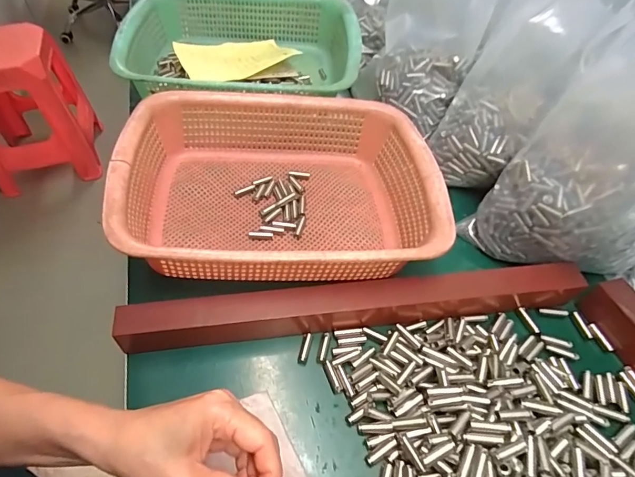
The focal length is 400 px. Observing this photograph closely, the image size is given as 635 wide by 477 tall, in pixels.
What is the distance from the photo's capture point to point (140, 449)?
0.757 ft

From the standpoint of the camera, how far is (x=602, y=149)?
41.6 cm

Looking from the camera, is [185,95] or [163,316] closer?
[163,316]

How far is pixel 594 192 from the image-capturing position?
1.196ft

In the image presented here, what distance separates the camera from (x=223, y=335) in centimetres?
32.7

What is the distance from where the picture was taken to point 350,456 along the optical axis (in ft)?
0.990

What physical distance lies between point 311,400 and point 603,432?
8.63 inches

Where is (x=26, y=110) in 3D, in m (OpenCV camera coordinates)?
(-1.128, -0.496, 1.412)

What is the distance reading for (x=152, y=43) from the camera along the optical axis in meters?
0.535

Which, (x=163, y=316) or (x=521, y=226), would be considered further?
(x=521, y=226)

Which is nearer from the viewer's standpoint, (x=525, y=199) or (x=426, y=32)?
(x=525, y=199)

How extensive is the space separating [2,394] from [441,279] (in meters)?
0.347

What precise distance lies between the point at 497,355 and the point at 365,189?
0.702 feet

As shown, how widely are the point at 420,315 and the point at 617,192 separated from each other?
192mm

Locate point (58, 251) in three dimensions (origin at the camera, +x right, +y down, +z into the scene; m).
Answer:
(-0.963, 0.048, 1.381)

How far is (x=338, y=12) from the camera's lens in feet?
1.783

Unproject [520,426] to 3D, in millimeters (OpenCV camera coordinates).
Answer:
(139, 130, 301)

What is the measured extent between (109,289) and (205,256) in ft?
4.486

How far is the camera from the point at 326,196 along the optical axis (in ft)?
1.485

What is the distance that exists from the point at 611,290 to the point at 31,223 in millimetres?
1607

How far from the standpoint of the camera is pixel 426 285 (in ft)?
1.162

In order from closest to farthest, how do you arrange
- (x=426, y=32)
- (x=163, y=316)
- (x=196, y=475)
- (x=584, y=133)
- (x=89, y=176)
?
(x=196, y=475) < (x=163, y=316) < (x=584, y=133) < (x=426, y=32) < (x=89, y=176)

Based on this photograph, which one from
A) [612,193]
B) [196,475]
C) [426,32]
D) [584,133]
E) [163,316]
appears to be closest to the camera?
[196,475]
